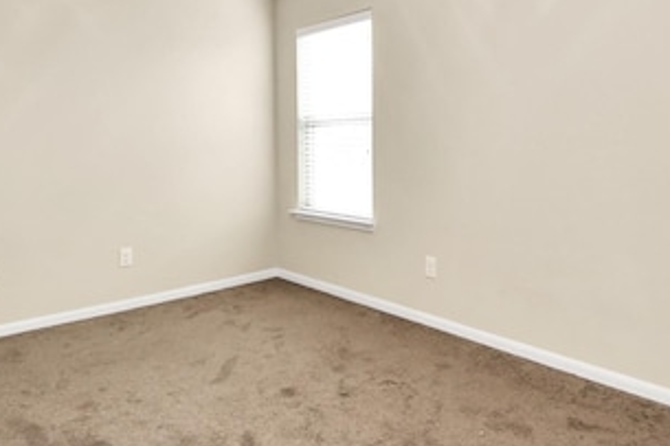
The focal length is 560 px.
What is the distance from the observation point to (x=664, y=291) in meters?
2.47

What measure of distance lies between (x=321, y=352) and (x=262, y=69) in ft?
7.97

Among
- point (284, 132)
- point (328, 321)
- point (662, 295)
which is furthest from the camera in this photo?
point (284, 132)

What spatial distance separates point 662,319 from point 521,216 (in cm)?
80

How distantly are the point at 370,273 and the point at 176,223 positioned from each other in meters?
1.48

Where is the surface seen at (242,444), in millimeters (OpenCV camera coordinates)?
(-347, 828, 2327)

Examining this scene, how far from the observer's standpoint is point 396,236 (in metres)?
3.72

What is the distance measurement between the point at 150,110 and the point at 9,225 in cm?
114

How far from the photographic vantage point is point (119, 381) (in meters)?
2.94

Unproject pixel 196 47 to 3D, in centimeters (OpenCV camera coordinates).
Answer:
(-104, -135, 417)

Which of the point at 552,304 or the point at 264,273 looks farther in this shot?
the point at 264,273

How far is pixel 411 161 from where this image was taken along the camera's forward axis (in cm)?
354

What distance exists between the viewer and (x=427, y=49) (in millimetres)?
3323

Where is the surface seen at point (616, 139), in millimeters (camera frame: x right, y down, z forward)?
(1303, -394, 2531)

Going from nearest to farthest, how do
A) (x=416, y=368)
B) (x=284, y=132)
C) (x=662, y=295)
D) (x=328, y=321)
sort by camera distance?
(x=662, y=295) < (x=416, y=368) < (x=328, y=321) < (x=284, y=132)

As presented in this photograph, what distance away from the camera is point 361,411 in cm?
255

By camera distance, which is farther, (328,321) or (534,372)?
(328,321)

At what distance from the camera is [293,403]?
265cm

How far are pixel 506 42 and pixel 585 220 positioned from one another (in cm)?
101

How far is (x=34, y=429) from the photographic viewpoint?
249cm

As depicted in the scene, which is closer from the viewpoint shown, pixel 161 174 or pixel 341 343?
pixel 341 343

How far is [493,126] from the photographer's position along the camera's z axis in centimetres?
303

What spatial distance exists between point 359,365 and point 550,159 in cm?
144
